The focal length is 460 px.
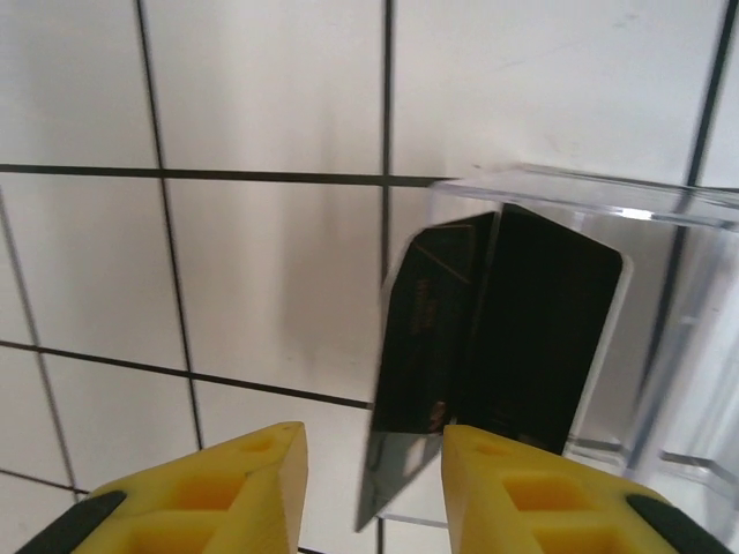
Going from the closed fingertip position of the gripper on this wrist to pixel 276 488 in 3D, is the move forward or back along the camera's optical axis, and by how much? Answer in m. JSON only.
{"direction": "back", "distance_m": 0.025}

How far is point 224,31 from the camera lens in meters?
0.170

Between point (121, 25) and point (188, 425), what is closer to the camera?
point (121, 25)

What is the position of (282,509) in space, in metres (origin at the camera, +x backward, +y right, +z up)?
(-0.073, -0.014, -0.037)

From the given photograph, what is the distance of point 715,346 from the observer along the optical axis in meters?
0.156

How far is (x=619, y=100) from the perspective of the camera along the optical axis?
142 mm

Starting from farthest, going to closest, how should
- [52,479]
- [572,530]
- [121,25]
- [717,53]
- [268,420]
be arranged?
[52,479]
[268,420]
[121,25]
[717,53]
[572,530]

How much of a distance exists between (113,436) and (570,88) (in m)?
0.285

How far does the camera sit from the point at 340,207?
17.9 centimetres

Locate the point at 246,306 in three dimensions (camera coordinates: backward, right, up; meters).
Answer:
(-0.206, -0.055, -0.012)

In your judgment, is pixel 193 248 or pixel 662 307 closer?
pixel 662 307

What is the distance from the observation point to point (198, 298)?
21.3 cm

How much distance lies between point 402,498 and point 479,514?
16.7 centimetres

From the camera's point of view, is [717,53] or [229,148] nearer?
[717,53]

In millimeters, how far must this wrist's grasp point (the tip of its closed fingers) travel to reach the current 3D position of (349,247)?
102

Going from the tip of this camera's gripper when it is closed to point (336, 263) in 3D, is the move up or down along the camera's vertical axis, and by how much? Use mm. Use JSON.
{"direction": "up", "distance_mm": 41}

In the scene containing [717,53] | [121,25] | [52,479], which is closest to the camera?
[717,53]

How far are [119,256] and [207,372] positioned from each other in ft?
0.229

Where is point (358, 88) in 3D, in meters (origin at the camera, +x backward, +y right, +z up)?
(-0.163, -0.003, 0.069)

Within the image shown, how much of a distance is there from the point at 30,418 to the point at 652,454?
0.334 metres

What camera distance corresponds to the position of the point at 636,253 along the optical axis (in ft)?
0.504

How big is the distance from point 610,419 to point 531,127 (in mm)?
114

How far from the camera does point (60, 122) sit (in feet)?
0.666

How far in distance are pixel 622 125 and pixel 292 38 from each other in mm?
116

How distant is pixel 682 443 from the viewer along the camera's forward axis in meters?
0.170

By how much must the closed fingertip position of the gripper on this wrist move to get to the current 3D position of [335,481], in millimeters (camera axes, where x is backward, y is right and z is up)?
(-131, -17, -66)

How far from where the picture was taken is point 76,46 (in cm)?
18.9
